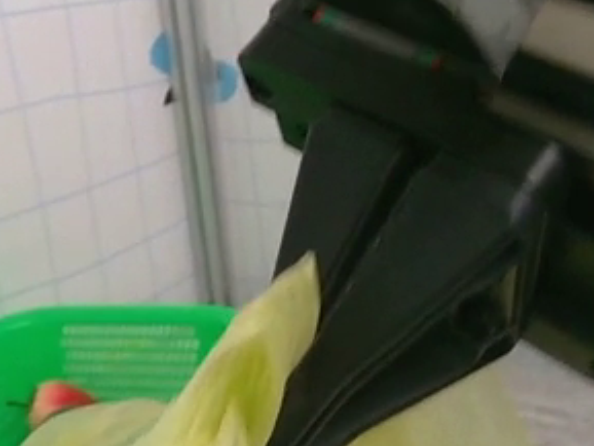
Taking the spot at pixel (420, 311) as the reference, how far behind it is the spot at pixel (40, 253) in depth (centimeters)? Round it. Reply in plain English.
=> The range offset of the spot at pixel (40, 253) beyond the spot at pixel (420, 311) is 62 centimeters.
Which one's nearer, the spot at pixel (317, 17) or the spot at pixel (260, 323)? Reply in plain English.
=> Between the spot at pixel (260, 323) and the spot at pixel (317, 17), the nearer to the camera turns out to be the spot at pixel (260, 323).
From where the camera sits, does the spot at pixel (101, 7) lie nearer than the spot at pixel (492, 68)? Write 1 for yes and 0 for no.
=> 0
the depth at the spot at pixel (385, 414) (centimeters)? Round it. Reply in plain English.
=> The range from the camera to the spot at pixel (385, 414) is 17 centimeters.
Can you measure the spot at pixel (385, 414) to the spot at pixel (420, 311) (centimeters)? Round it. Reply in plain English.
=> The real-world distance between the spot at pixel (385, 414) and the spot at pixel (420, 311) is approximately 3 centimeters.
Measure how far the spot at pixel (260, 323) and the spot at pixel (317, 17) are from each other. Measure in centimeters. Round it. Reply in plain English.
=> The Euclidean distance from the spot at pixel (260, 323) to the spot at pixel (317, 17) measures 7 centimeters.
